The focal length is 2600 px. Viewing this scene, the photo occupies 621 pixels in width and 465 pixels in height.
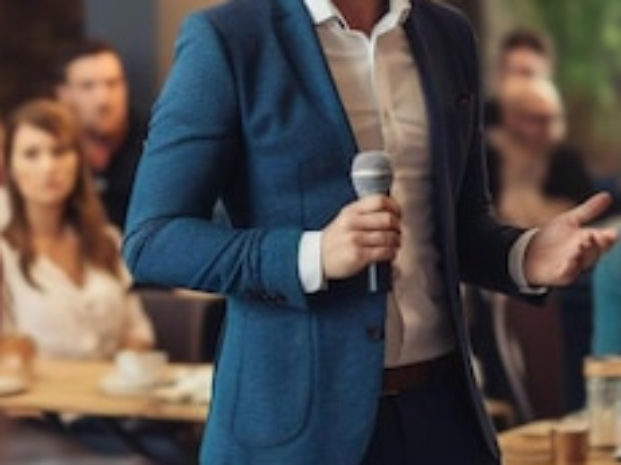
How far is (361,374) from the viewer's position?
141 inches

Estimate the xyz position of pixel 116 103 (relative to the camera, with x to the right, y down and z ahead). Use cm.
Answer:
(-63, -42, 849)

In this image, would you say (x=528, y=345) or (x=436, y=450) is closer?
(x=436, y=450)

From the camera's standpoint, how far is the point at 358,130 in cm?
368

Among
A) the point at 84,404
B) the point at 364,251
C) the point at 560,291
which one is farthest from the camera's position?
the point at 560,291

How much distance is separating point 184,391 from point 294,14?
97.5 inches

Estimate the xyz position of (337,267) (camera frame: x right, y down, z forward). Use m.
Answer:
(0.04, 0.05, 3.45)

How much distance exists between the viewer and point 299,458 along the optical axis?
11.8 ft

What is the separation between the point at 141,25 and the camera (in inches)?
342

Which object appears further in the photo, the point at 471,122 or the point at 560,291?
the point at 560,291

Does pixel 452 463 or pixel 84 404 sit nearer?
pixel 452 463

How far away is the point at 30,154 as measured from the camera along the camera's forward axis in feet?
22.9

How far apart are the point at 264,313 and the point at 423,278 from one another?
0.77 feet

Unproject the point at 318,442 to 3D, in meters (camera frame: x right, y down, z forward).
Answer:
(0.01, 0.29, 3.58)

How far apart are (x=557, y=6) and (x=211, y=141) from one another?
9923 millimetres

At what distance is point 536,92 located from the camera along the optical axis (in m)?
10.5

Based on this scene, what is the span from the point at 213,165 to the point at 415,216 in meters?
0.30

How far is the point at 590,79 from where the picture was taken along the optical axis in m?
13.5

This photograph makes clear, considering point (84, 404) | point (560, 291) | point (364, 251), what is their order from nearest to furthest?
point (364, 251), point (84, 404), point (560, 291)

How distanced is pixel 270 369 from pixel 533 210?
6.79 metres

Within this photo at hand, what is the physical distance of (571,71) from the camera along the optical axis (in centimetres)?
1353

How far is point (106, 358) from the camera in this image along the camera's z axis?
275 inches

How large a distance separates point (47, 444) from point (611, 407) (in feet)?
9.79
